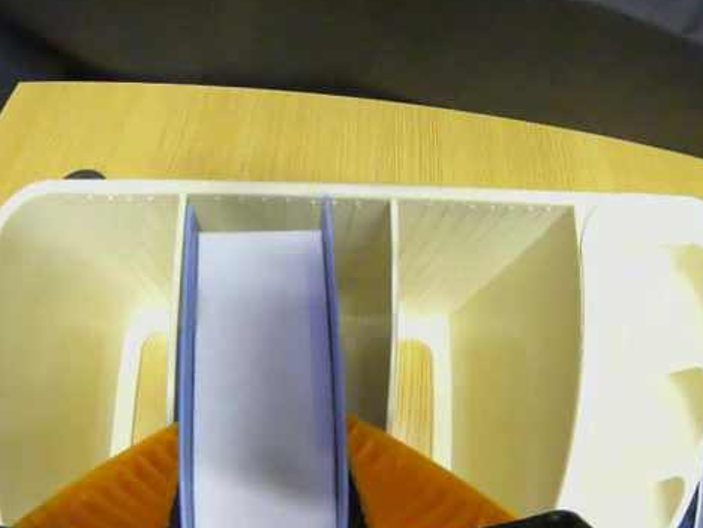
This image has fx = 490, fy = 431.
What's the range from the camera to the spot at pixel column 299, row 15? 325 millimetres
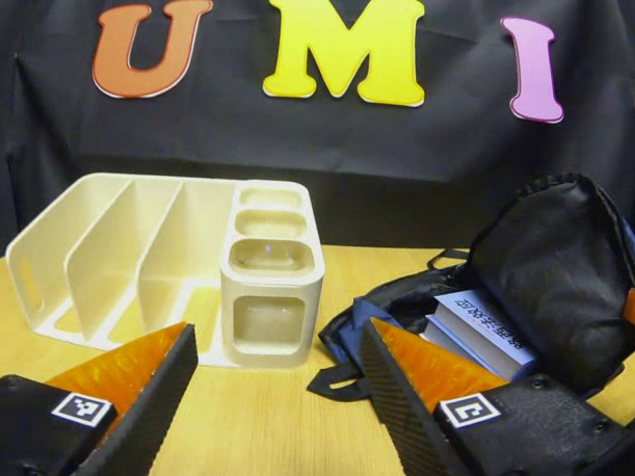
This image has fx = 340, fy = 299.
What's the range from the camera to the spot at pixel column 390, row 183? 666 millimetres
